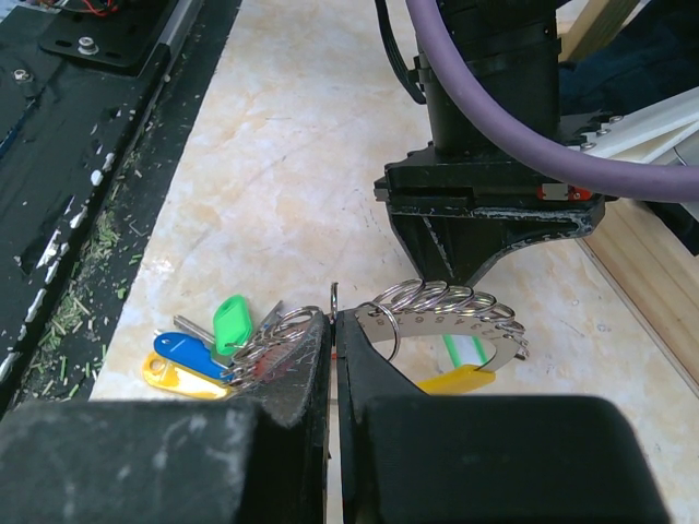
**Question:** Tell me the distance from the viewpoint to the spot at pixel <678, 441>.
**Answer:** The depth is 26.6 centimetres.

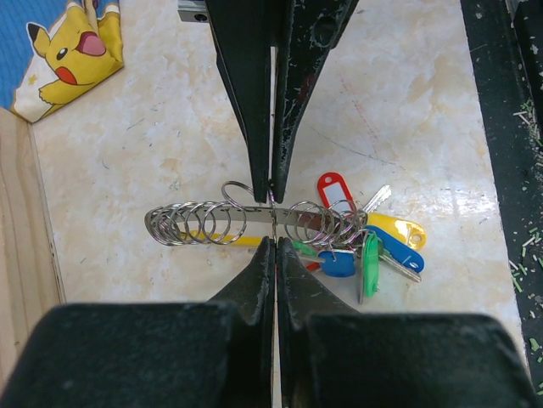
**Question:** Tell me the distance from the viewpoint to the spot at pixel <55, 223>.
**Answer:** The depth is 35.0 centimetres.

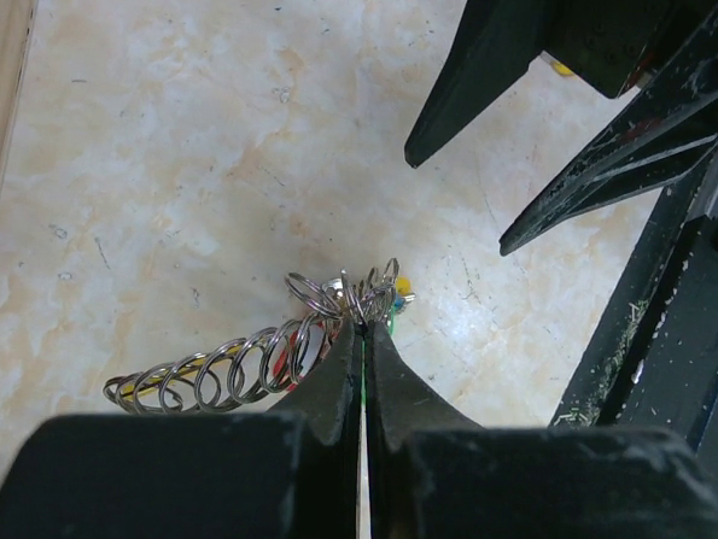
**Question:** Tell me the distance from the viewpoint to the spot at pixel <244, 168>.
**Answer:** The depth is 28.9 centimetres.

